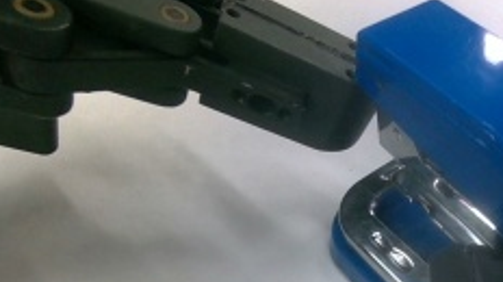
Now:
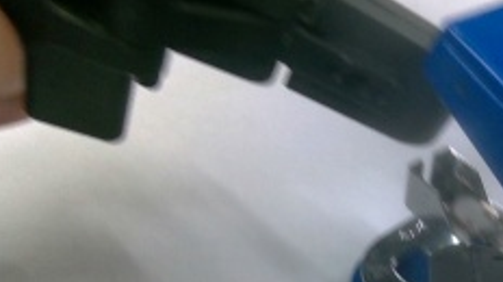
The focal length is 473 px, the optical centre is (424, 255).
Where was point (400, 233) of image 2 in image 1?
[379, 176]
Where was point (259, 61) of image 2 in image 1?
moved
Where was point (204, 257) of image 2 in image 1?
[190, 211]
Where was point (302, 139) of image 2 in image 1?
hidden
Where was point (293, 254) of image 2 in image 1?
[278, 205]
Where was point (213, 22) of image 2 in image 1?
moved
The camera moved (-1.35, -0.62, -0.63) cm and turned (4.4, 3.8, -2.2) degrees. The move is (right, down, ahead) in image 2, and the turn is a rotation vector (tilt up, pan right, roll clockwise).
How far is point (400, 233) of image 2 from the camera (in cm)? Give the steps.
In image 1: (379, 176)
Lens distortion: small
With the camera's turn undone = (379, 176) rotated by (-4.4, -3.8, 2.2) degrees = (350, 210)
Parallax in x = 350 - 400 = -50 px
Pixels from centre = 350 - 424 = -74 px
Depth = (focal length × move right - pixels from centre × move ahead) / parallax = (473 × (-1.35) - (-74) × (-0.63)) / (-50) = (-638.55 - 46.62) / (-50) = -685.17 / (-50) = 13.7 cm
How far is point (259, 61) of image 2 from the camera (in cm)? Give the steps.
In image 1: it moved, so can't triangulate
Estimated depth ≈ 9.0 cm
